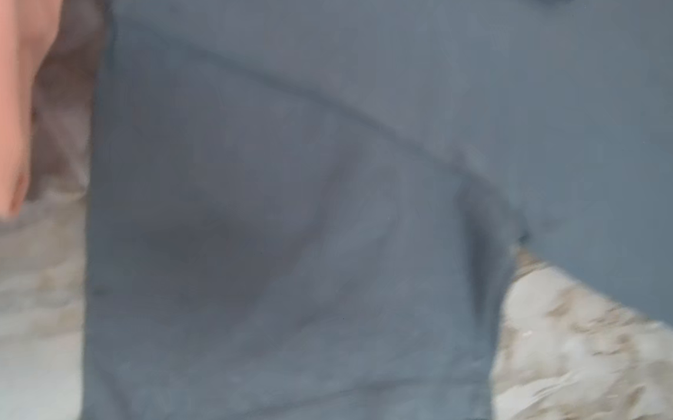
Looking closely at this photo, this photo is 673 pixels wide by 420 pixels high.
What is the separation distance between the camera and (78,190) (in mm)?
154

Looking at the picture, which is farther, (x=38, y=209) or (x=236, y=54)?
(x=236, y=54)

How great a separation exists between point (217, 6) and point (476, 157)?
0.155m

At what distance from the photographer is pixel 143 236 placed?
0.162 m

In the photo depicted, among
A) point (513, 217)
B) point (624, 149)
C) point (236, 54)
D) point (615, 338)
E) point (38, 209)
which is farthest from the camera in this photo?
point (624, 149)

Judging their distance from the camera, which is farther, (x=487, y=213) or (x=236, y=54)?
(x=487, y=213)

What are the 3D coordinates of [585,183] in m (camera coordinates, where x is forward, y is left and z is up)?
(0.274, -0.149, 0.012)

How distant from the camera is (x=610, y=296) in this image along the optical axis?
0.887 feet

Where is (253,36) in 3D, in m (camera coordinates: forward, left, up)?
(0.199, 0.042, 0.077)

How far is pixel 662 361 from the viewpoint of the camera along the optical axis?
282 mm

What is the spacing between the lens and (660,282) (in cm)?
29.1

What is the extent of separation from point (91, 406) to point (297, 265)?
0.348ft

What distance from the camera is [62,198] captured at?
151 mm

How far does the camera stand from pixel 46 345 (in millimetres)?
139

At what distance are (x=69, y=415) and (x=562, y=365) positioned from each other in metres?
0.263

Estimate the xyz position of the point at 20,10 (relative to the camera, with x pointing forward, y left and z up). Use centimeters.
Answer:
(11.9, 10.0, 5.9)

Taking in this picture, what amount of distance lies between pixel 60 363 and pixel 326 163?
0.146 m

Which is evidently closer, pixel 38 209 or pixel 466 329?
pixel 38 209

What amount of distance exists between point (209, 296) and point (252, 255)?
0.087 ft

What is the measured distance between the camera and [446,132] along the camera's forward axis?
0.236 meters

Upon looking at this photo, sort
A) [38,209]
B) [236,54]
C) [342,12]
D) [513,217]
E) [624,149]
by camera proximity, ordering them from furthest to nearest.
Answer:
[624,149], [513,217], [342,12], [236,54], [38,209]

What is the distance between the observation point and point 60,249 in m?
0.148
